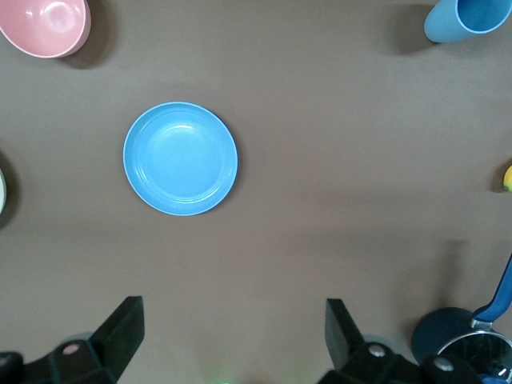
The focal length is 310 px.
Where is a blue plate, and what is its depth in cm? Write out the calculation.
Pixel: (180, 158)
Endpoints: (123, 158), (238, 158)
Size in the image = 238 − 123 = 115 px
Physical size ≈ 19.8 cm
Distance from the camera = focal length × physical size ÷ size in the image = 310 × 19.8 ÷ 115 = 53.4 cm
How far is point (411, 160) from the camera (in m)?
0.556
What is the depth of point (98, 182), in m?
0.565
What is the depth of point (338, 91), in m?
0.530
